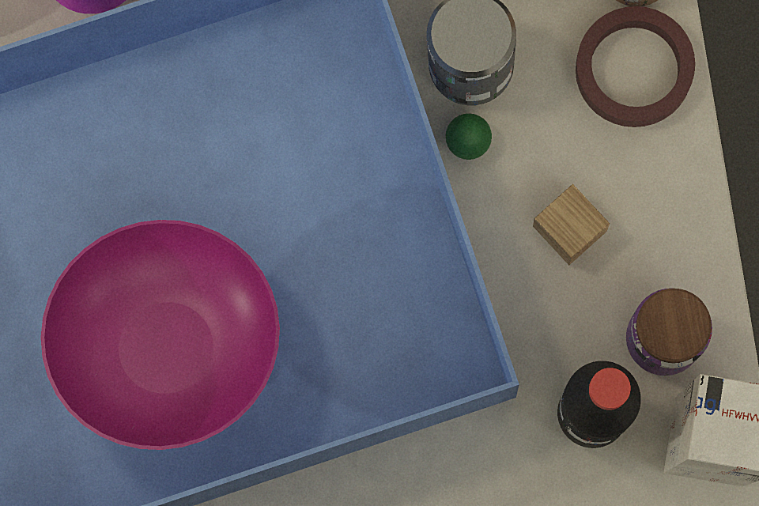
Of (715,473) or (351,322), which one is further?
(351,322)

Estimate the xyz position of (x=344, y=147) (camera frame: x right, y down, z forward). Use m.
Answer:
(-0.031, -0.092, 1.859)

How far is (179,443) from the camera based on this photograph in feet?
5.647

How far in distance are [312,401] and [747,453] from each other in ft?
1.314

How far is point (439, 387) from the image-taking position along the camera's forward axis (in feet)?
5.984

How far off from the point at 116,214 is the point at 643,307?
466 mm

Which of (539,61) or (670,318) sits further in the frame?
(539,61)

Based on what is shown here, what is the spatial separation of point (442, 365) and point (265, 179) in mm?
223

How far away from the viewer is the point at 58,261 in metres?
1.855

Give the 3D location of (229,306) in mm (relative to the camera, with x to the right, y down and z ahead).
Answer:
(-125, 44, 1785)

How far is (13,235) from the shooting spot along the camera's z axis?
6.102 ft

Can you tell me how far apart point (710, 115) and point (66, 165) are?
561 millimetres

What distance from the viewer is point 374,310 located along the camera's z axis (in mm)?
1836

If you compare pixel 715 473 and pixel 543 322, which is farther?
pixel 543 322

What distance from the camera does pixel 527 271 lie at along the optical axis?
1839 mm

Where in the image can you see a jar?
(669, 331)

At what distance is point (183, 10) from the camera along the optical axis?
5.966 ft

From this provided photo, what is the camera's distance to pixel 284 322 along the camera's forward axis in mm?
1838
